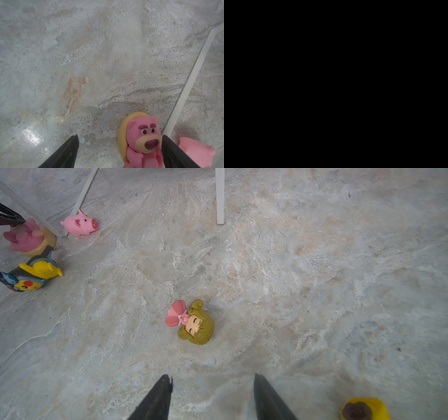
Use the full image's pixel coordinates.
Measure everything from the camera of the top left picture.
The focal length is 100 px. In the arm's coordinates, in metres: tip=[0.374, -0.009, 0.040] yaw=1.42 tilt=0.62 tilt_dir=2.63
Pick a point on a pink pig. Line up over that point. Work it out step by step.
Pink pig: pixel (196, 151)
Going straight down, the gripper lands at: (112, 131)
Offset right in the picture ≈ 0.103 m
Offset up in the picture ≈ -0.024 m
Picture right, in the arm's axes = (cos(yaw), sin(yaw)) = (cos(1.42), sin(1.42)) = (0.150, 0.989)
Picture up, in the arm's axes = (-sin(yaw), cos(yaw)) = (-0.989, 0.150)
Move = offset right × picture right + offset up × picture up = 0.103 × (0.150, 0.989) + (-0.024) × (-0.989, 0.150) = (0.039, 0.098) m
New position = tip + move = (0.374, -0.009) + (0.039, 0.098) = (0.413, 0.089) m
Distance to move = √(0.039² + 0.098²) = 0.105 m
Lined up before the move (within 0.02 m)? 0.105 ≥ 0.02, so no
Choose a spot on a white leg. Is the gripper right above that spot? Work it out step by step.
White leg: pixel (190, 79)
Going straight down, the gripper lands at: (112, 131)
Offset right in the picture ≈ 0.124 m
Offset up in the picture ≈ 0.063 m
Picture right, in the arm's axes = (cos(yaw), sin(yaw)) = (cos(1.42), sin(1.42)) = (0.150, 0.989)
Picture up, in the arm's axes = (-sin(yaw), cos(yaw)) = (-0.989, 0.150)
Move = offset right × picture right + offset up × picture up = 0.124 × (0.150, 0.989) + 0.063 × (-0.989, 0.150) = (-0.044, 0.132) m
New position = tip + move = (0.374, -0.009) + (-0.044, 0.132) = (0.330, 0.123) m
Distance to move = √((-0.044)² + 0.132²) = 0.139 m
Lined up (within 0.02 m)? 0.139 ≥ 0.02, so no
